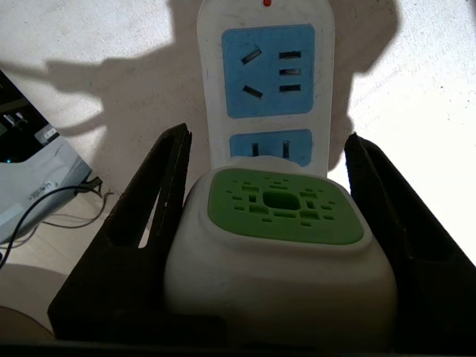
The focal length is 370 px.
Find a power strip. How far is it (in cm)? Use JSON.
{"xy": [265, 24], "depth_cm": 14.9}
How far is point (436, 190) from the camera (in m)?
0.217
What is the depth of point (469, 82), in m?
0.187
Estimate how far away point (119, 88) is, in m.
0.182
